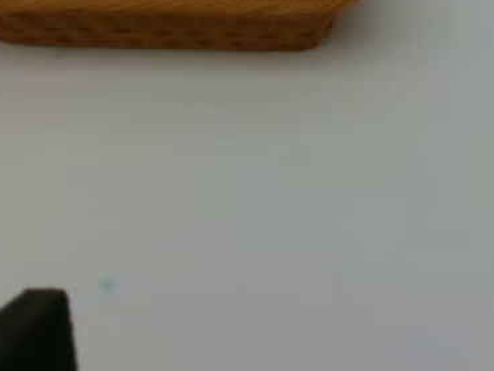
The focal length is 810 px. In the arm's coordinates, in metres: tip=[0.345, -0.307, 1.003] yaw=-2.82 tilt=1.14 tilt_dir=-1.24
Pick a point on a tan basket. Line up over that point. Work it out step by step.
Tan basket: pixel (164, 13)
Where the gripper would land: below the picture
Error right in the picture ~ -0.101 m
Error up in the picture ~ 0.359 m
Picture right, in the arm's axes = (cos(yaw), sin(yaw)) = (cos(-2.82), sin(-2.82)) = (-0.949, -0.316)
Picture up, in the arm's axes = (-sin(yaw), cos(yaw)) = (0.316, -0.949)
Move = error right * picture right + error up * picture up = -0.101 * (-0.949, -0.316) + 0.359 * (0.316, -0.949) = (0.209, -0.309) m
Goal = tip + move = (0.345, -0.307) + (0.209, -0.309) = (0.554, -0.616) m
Distance to move = sqrt(0.209**2 + (-0.309)**2) = 0.373 m
Lined up before moving (within 0.02 m)? 0.373 >= 0.02, so no
